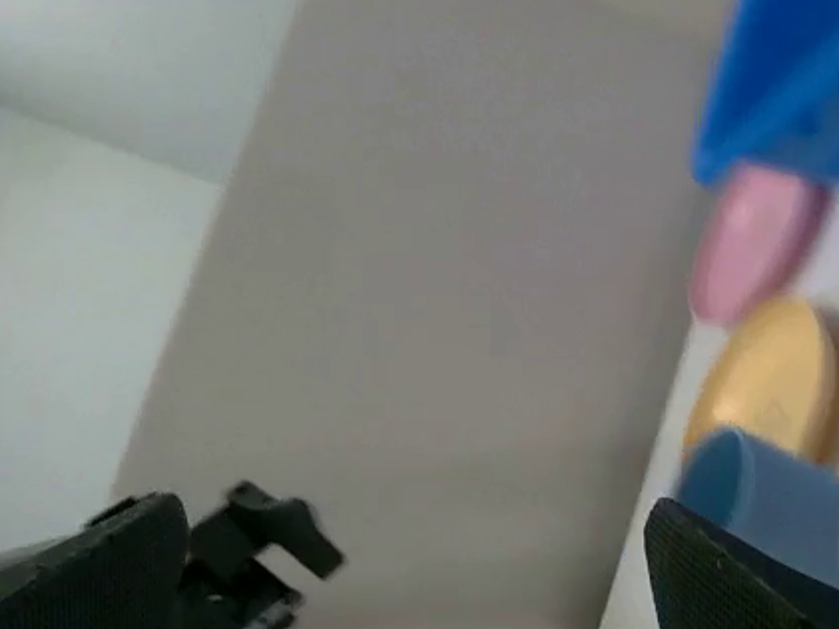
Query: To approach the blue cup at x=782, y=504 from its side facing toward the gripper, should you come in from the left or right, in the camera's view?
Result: left
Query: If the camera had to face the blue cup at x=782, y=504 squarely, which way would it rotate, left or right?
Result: right
